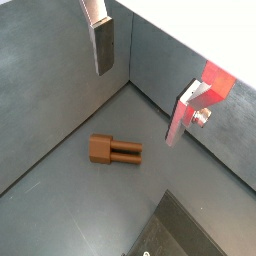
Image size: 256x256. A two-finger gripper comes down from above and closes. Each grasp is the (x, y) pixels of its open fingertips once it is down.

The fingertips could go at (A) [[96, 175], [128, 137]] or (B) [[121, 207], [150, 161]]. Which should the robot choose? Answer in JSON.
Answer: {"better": "A", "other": "misses"}

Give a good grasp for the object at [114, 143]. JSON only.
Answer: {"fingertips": [[106, 174], [114, 131]]}

